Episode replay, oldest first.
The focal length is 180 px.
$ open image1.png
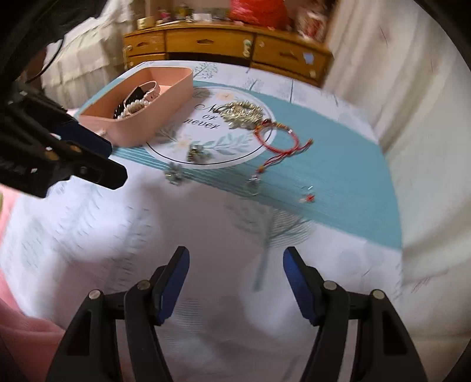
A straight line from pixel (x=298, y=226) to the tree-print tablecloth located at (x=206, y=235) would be 0.093 m long.
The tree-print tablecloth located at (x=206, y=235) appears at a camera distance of 0.165 m.
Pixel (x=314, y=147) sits 0.239 m from the camera.
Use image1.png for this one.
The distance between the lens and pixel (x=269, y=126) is 0.247 m.
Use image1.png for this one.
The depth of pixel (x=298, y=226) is 0.178 m.
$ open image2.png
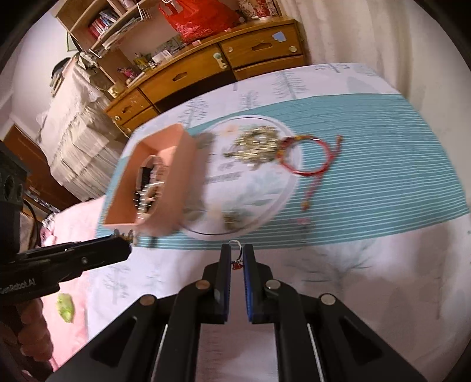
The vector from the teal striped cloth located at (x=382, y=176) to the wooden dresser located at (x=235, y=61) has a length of 0.791 m.
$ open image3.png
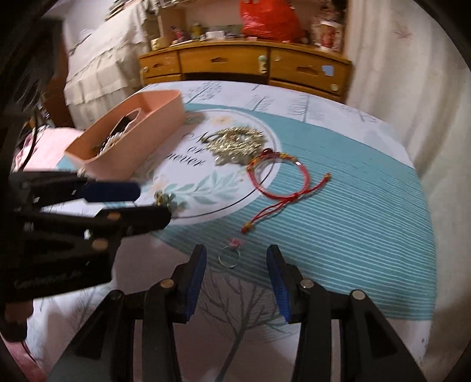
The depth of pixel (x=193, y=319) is 0.108 m.
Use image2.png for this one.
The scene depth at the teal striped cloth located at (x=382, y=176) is 0.149 m.
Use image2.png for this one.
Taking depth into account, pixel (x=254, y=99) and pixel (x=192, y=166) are 0.170 m apart.
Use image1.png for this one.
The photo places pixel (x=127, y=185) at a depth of 0.180 m.
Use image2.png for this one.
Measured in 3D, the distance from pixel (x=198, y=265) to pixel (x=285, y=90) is 0.316 m.
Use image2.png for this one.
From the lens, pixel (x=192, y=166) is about 0.263 m away.
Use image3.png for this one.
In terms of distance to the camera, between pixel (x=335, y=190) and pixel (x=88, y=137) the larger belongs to pixel (x=88, y=137).
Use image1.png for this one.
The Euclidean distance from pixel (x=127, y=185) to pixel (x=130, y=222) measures 0.048 m.
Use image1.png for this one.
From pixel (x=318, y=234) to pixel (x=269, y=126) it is 0.167 m.
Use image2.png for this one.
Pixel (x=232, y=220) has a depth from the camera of 0.200 m.
